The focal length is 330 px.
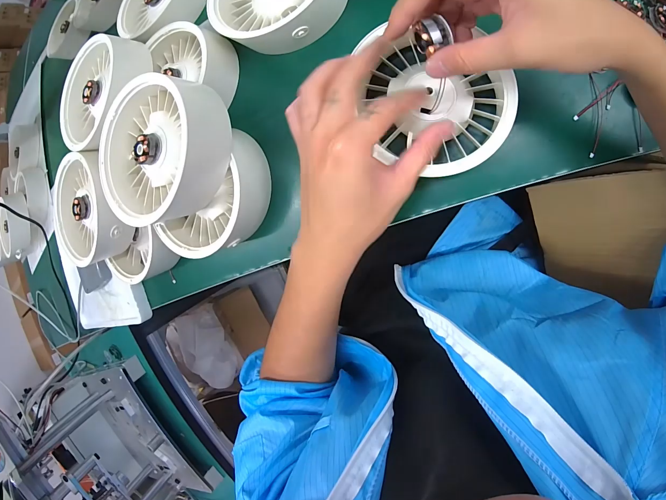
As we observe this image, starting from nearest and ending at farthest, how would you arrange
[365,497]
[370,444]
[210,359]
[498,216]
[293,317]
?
[365,497], [370,444], [293,317], [498,216], [210,359]

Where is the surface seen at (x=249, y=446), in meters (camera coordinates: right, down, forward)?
(-0.098, 0.208, 0.302)

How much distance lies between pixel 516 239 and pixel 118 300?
0.638 m

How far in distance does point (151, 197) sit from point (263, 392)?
23.2 cm

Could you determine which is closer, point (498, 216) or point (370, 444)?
point (370, 444)

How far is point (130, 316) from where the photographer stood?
466 millimetres

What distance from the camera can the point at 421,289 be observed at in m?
0.313

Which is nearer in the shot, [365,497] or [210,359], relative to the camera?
[365,497]

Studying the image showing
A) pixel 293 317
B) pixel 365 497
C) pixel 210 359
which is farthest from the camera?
pixel 210 359

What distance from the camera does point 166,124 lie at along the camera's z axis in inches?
10.45

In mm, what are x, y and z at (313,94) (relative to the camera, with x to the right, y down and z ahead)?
(-16, -109, 214)

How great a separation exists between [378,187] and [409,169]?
26 mm

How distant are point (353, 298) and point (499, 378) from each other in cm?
33.2

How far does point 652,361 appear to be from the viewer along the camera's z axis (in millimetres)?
130

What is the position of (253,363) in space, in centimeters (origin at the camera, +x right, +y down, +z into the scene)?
(-10.4, 14.1, 39.1)

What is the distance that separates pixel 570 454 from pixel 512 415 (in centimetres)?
4.5

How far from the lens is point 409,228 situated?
0.479 meters

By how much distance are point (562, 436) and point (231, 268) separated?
385 millimetres

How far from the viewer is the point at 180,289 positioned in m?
0.444

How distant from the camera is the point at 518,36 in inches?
4.76

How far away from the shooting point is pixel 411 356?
29.7cm

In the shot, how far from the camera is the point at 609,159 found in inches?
9.11
